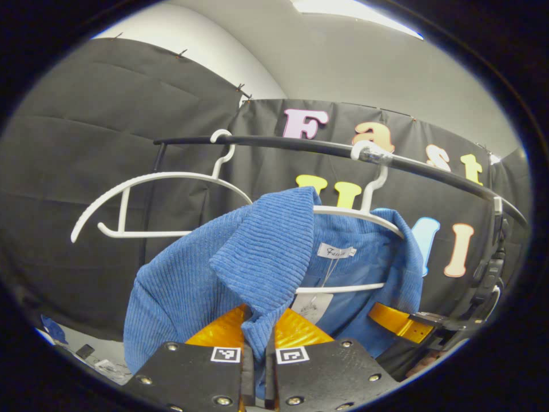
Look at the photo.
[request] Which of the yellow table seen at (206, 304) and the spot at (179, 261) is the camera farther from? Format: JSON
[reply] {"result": null}
[request] What distance is the spot at (294, 173) from the camera at? I need it in inches. Format: JSON
[reply] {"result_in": 39.9}
[request] Locate a black rail with one point. Format: JSON
[reply] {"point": [287, 144]}
